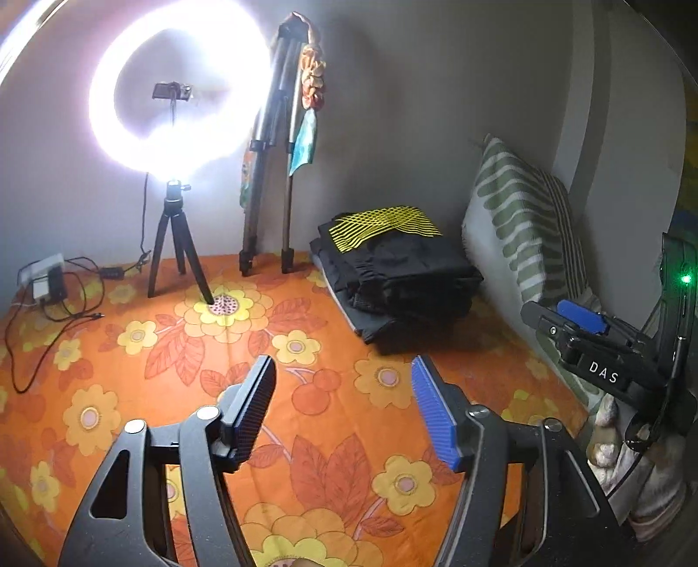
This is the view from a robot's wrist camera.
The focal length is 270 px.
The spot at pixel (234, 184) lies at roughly 18.6 in from the camera.
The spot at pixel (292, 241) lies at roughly 23.6 in from the camera.
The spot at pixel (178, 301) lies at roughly 15.6 in from the camera.
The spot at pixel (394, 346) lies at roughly 16.5 in from the camera.
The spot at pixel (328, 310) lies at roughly 18.2 in from the camera.
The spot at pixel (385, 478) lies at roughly 9.3 in from the camera.
